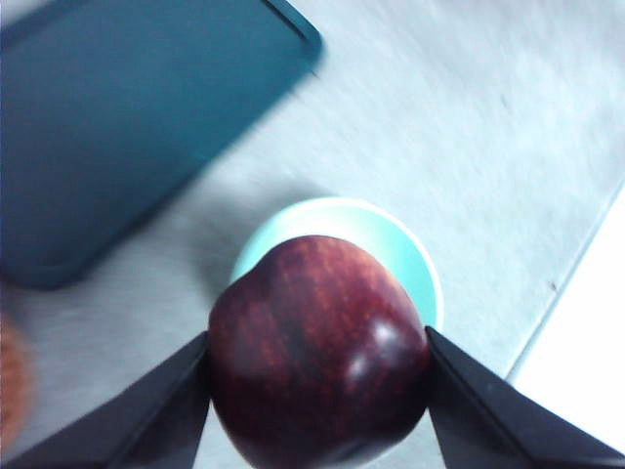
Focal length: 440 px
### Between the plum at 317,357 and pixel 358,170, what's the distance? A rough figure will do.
25 cm

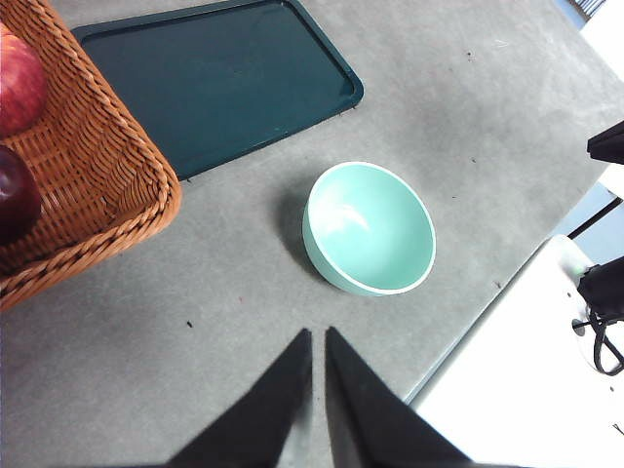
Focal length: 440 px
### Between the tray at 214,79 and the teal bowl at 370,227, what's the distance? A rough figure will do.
21 cm

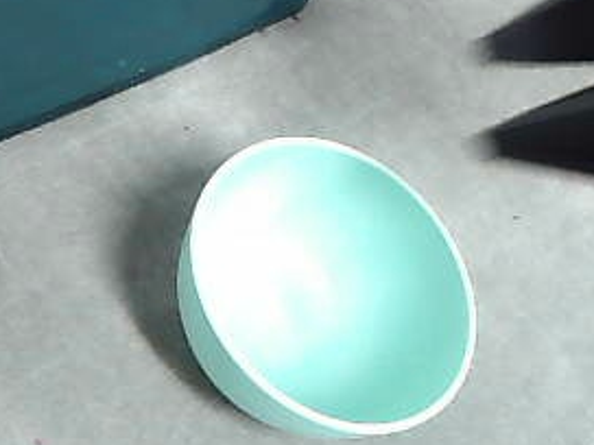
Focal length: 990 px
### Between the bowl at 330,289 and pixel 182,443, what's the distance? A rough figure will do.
11 cm

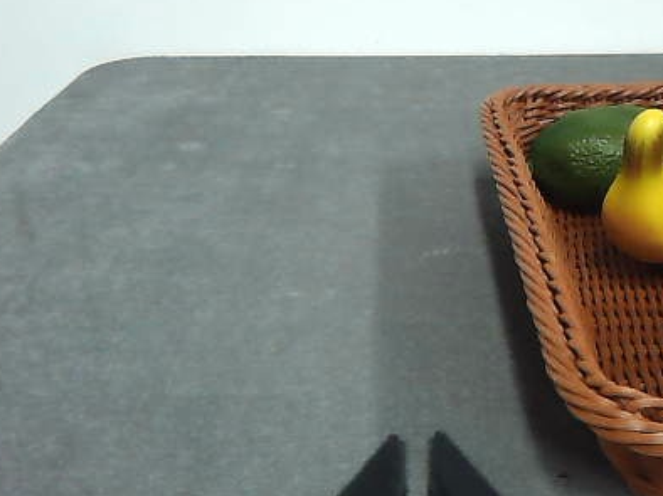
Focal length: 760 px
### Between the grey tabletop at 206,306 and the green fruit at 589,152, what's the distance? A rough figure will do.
21 cm

